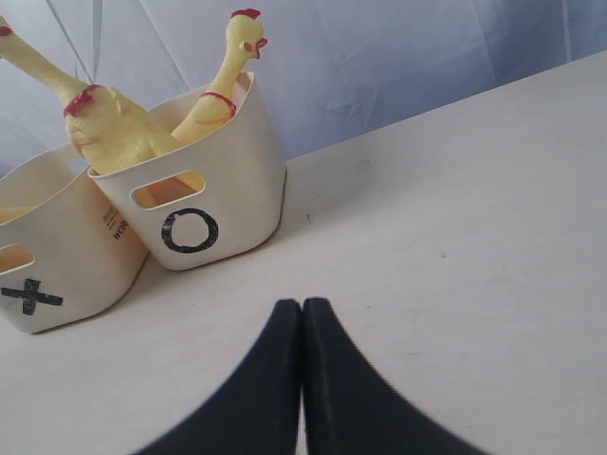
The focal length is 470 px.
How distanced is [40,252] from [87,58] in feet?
1.390

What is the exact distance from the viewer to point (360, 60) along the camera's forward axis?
75.4 centimetres

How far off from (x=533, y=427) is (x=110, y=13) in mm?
766

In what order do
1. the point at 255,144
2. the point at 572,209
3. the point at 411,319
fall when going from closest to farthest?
the point at 411,319 → the point at 572,209 → the point at 255,144

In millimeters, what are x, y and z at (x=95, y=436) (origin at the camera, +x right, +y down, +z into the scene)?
(-167, 185, 381)

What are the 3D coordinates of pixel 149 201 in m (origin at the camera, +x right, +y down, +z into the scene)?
(-0.162, -0.007, 0.498)

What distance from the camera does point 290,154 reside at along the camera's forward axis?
858 millimetres

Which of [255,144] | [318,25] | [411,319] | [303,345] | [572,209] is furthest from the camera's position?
[318,25]

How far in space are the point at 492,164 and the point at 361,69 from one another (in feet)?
1.123

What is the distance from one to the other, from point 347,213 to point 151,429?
27.8cm

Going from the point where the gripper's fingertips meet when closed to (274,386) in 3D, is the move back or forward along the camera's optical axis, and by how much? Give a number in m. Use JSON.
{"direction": "back", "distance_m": 0.043}

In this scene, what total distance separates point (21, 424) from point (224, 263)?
0.236 metres

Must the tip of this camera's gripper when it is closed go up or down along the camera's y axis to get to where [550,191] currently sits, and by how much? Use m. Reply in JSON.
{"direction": "up", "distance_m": 0.046}

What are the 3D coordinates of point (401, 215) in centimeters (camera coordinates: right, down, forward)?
(10.1, 0.8, 47.2)

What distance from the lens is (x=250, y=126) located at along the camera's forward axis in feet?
1.690

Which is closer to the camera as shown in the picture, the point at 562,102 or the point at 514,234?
the point at 514,234

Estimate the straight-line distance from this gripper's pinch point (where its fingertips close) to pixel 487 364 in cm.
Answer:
23.1

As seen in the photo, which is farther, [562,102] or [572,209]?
[562,102]

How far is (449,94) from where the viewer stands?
0.771 meters

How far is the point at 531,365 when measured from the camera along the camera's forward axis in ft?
0.962

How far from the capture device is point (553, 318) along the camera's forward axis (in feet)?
1.033

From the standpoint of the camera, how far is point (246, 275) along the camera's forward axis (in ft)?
1.602

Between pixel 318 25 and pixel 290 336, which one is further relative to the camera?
pixel 318 25

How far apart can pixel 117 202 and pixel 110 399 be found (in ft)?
0.628

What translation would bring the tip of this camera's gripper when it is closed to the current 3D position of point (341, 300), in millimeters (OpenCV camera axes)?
(35, 48, 283)

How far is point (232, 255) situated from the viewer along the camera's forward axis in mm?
523

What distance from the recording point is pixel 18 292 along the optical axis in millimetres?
511
